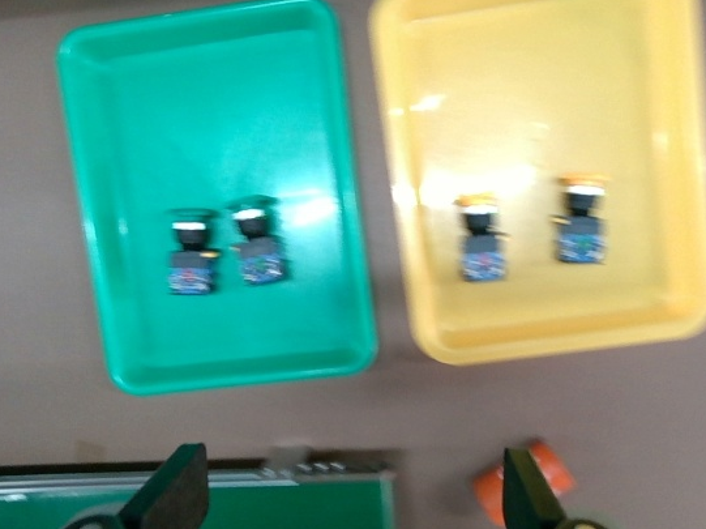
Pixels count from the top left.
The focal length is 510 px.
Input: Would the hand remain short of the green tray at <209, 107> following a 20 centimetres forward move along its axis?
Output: yes
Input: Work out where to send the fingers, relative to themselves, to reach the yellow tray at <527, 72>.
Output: 13.4 centimetres right, 20.7 centimetres up and 31.0 centimetres forward
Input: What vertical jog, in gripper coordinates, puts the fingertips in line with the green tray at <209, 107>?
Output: 18.0 centimetres up
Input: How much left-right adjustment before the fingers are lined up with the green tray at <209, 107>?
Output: 15.7 centimetres left
